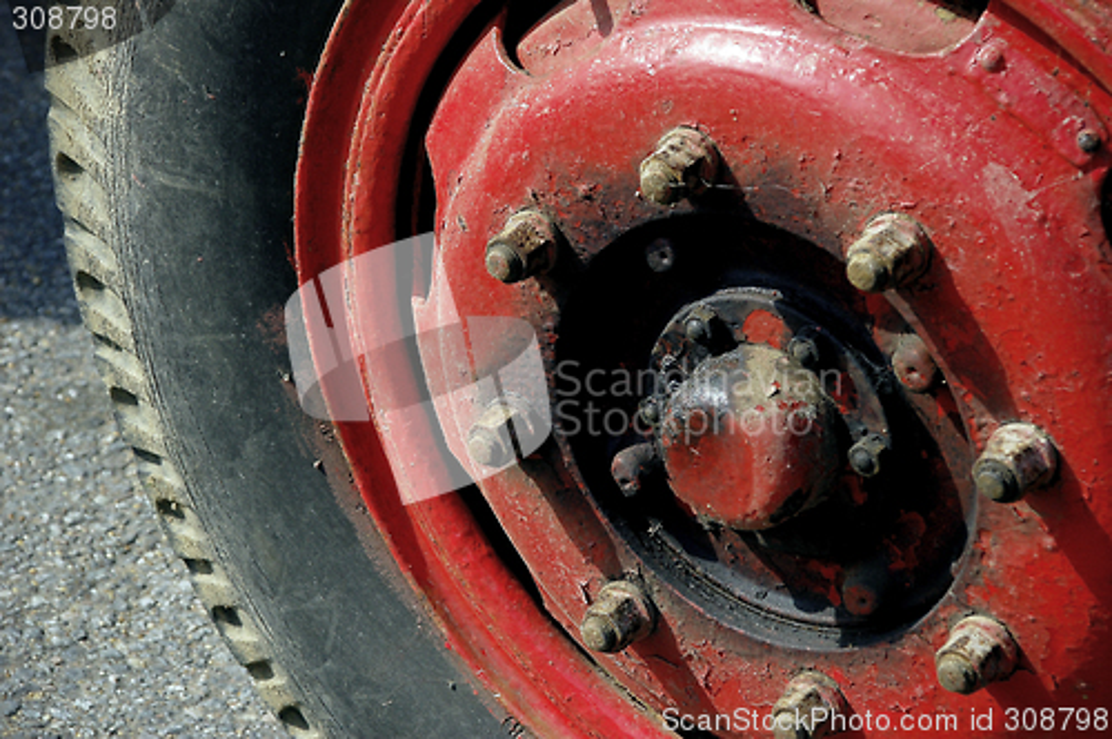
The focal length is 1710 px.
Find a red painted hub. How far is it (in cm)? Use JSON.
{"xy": [750, 439], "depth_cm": 87.1}
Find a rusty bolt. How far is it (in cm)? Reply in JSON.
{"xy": [888, 254], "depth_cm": 79.1}
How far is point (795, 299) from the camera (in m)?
0.882
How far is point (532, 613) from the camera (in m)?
1.060
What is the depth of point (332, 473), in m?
1.121
